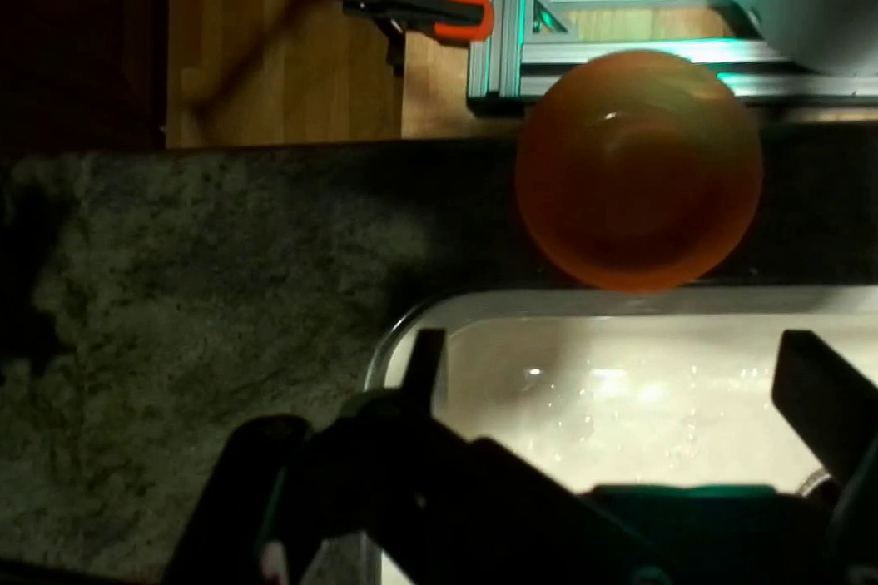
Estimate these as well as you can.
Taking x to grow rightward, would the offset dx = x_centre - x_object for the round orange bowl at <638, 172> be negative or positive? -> Negative
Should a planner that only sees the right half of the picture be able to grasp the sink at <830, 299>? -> Yes
